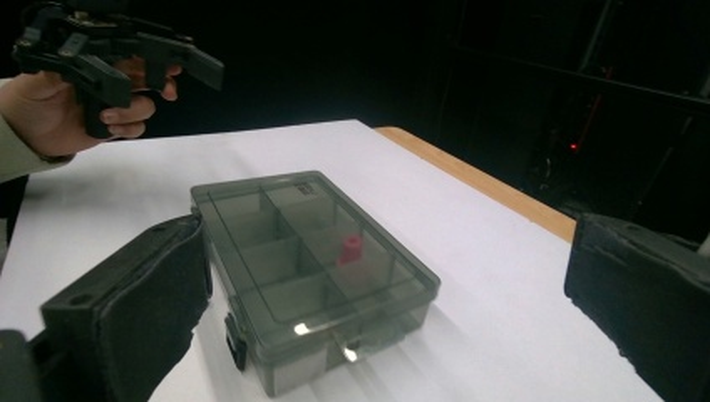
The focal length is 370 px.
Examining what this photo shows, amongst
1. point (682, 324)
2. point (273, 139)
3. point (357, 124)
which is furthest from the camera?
point (357, 124)

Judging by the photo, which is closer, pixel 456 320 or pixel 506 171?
pixel 456 320

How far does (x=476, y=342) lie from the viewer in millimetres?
274

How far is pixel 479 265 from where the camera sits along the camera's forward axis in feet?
1.167

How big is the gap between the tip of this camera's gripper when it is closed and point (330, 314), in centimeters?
12.7

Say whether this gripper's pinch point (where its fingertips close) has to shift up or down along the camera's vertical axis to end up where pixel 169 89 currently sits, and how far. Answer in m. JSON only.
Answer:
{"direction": "up", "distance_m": 0.116}

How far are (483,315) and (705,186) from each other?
5.924 ft

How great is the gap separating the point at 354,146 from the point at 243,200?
28.3 cm

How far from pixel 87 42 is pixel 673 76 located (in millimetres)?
1718

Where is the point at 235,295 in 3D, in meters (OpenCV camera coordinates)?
(-0.075, 0.060, 0.230)

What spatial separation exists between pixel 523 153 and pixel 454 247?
1364 mm

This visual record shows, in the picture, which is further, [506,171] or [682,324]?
[506,171]

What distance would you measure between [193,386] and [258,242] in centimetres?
13.7

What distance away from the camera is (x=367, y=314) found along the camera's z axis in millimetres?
227

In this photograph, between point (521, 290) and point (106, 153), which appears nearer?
point (521, 290)

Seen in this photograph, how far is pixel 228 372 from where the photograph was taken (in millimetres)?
232

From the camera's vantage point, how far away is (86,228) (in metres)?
0.344

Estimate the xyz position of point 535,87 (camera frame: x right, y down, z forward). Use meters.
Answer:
(0.723, -0.452, 1.450)

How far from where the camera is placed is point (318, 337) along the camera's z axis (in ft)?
0.692

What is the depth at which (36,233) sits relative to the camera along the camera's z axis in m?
0.332

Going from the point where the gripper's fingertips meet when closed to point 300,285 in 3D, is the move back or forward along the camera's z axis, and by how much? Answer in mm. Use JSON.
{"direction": "forward", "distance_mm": 131}

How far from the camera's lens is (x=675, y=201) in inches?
61.89

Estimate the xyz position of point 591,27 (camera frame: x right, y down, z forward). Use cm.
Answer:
(101.6, -74.1, 154.4)

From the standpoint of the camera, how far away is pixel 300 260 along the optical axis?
0.945 ft

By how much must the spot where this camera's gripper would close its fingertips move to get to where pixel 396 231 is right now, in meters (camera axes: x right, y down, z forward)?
(0.036, 0.027, 0.281)

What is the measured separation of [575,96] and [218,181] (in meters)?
1.884

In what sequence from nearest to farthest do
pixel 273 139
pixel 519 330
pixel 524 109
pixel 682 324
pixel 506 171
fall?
pixel 682 324
pixel 519 330
pixel 273 139
pixel 524 109
pixel 506 171
